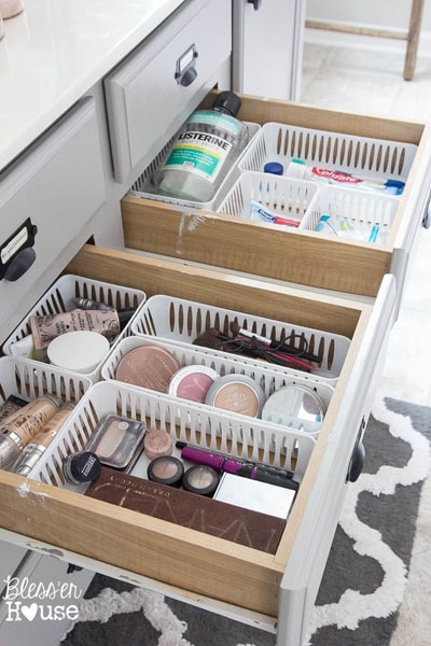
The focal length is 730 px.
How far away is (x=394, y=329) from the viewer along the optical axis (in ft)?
5.53

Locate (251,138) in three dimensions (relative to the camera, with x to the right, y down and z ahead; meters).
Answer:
(0.07, -0.34, 1.33)

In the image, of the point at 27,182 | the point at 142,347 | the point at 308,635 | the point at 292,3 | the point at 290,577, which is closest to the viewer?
the point at 290,577

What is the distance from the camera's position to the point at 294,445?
0.85 m

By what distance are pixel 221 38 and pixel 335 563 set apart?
94 cm

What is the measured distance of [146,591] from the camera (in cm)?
122

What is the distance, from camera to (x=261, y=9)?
147 centimetres

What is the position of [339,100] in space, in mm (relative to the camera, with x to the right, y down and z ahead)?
(431, -770, 2539)

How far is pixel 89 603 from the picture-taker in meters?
1.20

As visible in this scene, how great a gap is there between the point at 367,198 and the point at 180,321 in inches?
15.0

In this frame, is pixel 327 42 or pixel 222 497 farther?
pixel 327 42

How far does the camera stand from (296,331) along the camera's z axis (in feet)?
3.21

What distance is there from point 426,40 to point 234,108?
1789mm

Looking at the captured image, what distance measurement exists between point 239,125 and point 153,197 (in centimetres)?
24

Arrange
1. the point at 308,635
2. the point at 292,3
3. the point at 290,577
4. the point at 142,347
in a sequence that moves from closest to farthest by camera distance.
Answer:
1. the point at 290,577
2. the point at 142,347
3. the point at 308,635
4. the point at 292,3

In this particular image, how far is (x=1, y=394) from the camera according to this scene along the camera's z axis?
938 millimetres

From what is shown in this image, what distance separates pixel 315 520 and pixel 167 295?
44 cm

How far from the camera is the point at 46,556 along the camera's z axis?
3.26 feet

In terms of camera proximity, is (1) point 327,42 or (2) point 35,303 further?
(1) point 327,42

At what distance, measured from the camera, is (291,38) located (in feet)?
5.82

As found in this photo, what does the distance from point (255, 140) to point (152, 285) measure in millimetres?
406

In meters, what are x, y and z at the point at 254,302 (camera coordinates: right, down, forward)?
(0.05, -0.03, 0.99)

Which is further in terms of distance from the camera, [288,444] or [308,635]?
[308,635]
